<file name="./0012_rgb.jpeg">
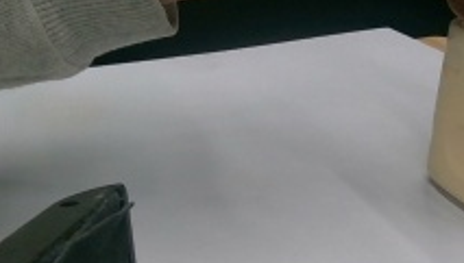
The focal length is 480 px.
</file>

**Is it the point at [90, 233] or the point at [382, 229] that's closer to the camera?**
point at [90, 233]

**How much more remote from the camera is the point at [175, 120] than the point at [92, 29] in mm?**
153

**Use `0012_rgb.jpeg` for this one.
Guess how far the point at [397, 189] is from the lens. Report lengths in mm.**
303

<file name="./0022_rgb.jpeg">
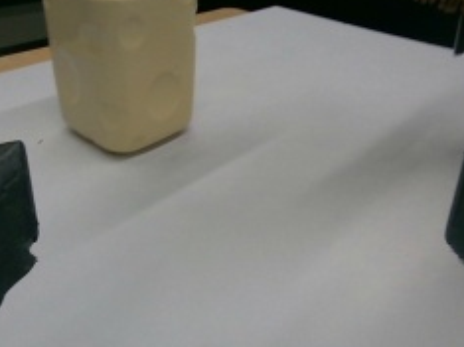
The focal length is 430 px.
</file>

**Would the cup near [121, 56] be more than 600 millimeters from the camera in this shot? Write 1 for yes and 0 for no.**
0

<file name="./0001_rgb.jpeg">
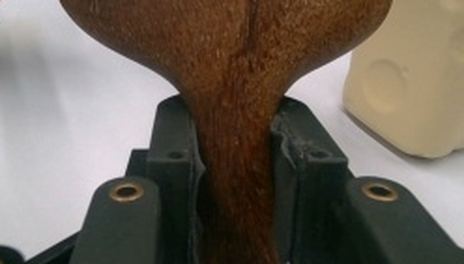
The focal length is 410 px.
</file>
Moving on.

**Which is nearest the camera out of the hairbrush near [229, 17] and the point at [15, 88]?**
hairbrush near [229, 17]

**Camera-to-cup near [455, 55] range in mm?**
222

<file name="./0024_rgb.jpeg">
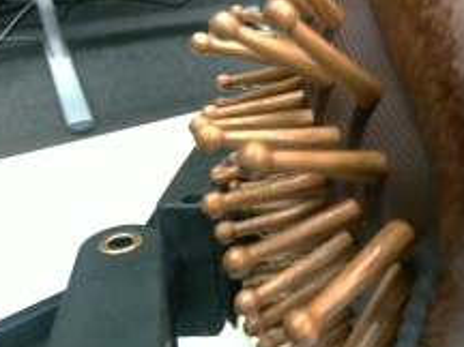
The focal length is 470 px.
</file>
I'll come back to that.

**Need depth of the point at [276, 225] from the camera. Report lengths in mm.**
86

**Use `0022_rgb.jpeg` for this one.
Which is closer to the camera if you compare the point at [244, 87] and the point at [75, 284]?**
point at [75, 284]

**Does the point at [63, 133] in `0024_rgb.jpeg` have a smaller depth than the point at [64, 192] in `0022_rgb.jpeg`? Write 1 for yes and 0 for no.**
0

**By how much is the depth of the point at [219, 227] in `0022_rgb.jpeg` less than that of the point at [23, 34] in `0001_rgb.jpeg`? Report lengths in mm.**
114

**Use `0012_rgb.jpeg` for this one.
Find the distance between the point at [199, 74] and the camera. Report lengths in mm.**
502

